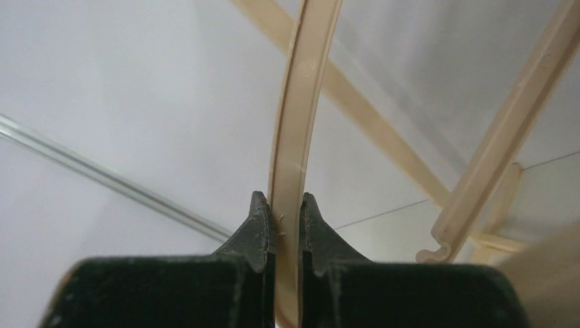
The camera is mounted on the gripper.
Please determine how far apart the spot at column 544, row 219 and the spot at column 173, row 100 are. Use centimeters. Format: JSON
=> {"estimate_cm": 57.1}
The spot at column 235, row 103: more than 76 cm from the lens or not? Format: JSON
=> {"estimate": false}
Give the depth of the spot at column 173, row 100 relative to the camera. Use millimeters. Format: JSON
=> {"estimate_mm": 464}
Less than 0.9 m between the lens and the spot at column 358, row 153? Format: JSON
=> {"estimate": true}
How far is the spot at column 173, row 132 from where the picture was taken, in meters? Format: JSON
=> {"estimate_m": 0.530}
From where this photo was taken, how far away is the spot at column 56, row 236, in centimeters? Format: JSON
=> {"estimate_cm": 58.6}
